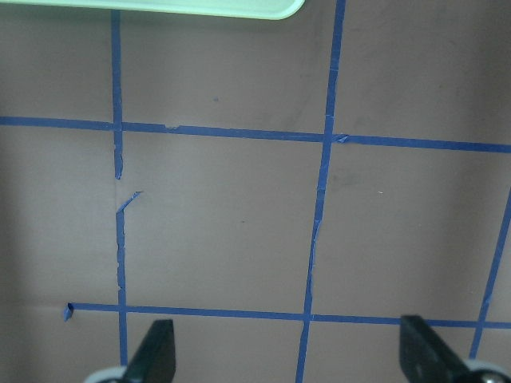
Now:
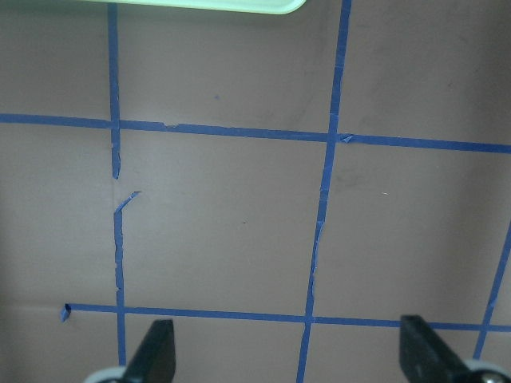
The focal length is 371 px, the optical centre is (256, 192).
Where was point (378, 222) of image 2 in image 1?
[373, 220]
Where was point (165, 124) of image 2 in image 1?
[166, 126]
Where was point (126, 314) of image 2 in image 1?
[127, 313]
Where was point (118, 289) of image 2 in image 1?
[120, 288]
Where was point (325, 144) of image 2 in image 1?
[321, 144]
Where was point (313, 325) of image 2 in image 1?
[311, 322]
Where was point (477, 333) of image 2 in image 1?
[473, 330]
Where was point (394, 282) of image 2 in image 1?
[391, 279]
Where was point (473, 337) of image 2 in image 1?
[469, 335]
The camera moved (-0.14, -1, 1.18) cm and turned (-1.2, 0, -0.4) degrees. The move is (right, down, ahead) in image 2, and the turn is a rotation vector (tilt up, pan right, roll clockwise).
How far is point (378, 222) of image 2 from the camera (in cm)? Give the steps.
Same point in image 1: (373, 220)
Lens distortion: small
With the camera's turn undone = (373, 220) rotated by (1.2, 0, 0.4) degrees = (373, 213)
Parallax in y = 213 - 222 = -9 px, too small to triangulate
Depth by eye ≈ 44.9 cm
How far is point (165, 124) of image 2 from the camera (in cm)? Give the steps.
Same point in image 1: (166, 126)
Lens distortion: small
With the camera's turn undone = (166, 126) rotated by (1.2, 0, 0.4) degrees = (166, 117)
Parallax in y = 117 - 124 = -7 px, too small to triangulate
Depth by eye ≈ 41.2 cm
